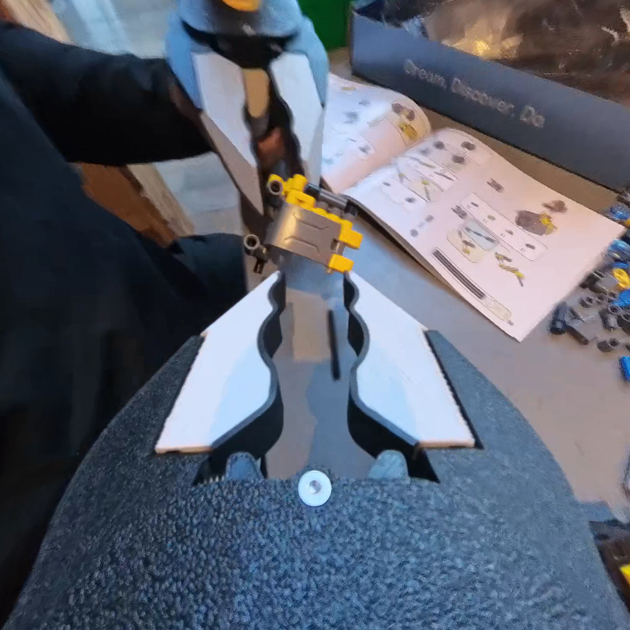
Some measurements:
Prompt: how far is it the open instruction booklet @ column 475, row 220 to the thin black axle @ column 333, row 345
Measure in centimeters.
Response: Looks like 14.9 cm.

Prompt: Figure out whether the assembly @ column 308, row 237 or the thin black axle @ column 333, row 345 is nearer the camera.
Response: The assembly is nearer.

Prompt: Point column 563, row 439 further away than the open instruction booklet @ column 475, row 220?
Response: no

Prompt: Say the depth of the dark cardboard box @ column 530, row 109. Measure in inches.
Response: I'd estimate 9.2 in.

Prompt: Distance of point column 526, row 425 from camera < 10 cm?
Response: yes

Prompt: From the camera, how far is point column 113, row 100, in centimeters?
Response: It's roughly 25.5 cm from the lens.

